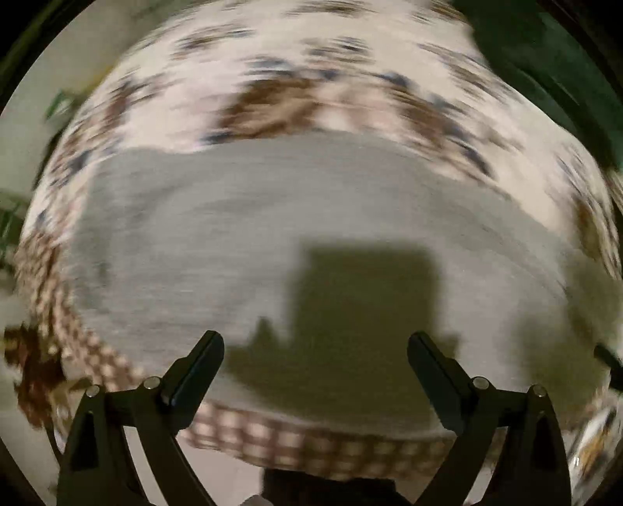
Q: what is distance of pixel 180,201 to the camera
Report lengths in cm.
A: I'd estimate 20.1 centimetres.
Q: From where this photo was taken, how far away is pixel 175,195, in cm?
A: 20.2 centimetres, roughly.
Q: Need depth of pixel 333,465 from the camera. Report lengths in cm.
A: The camera is 17.2 centimetres from pixel 333,465.
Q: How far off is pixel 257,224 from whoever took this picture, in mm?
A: Roughly 204 millimetres from the viewpoint.
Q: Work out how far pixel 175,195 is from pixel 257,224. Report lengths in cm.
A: That's roughly 9.5 centimetres.
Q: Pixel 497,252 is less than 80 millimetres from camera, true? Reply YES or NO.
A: NO
